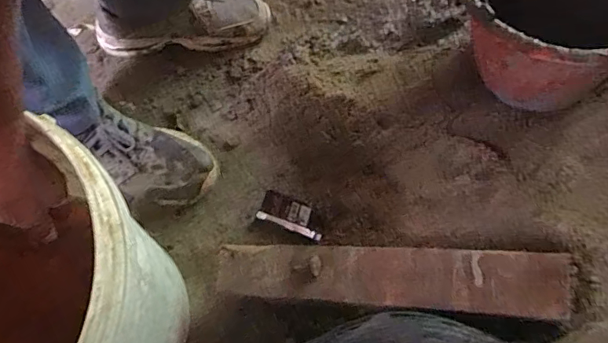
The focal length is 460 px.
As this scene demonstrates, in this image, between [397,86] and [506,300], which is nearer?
[506,300]

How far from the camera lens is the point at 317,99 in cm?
70.2

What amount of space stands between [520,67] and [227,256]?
45.6 centimetres

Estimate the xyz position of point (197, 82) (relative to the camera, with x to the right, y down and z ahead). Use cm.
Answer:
(-17.7, -14.8, 76.9)

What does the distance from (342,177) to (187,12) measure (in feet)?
1.127

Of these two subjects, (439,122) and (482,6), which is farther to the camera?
(439,122)

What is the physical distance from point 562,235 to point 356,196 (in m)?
0.267

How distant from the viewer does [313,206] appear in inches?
27.17

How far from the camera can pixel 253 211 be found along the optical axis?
0.690 m

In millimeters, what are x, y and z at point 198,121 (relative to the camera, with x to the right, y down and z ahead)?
(-170, -80, 744)

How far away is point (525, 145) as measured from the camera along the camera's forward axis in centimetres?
64.0

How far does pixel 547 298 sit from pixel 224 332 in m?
0.407

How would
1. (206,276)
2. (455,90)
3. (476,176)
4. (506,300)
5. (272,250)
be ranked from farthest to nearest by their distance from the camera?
(455,90), (206,276), (476,176), (272,250), (506,300)

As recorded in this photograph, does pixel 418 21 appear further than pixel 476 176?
Yes

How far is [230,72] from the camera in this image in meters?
0.772

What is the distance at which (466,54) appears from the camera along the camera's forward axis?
0.755 meters

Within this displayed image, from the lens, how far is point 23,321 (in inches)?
22.88

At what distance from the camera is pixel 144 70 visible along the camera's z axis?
0.774 m

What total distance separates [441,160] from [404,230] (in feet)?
0.355

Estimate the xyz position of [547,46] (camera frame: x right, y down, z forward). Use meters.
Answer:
(0.278, -0.142, 0.528)

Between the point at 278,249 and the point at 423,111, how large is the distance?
0.317 metres

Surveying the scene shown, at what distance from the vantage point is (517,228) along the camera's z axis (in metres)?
0.545

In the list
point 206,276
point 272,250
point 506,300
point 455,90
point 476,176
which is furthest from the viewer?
point 455,90
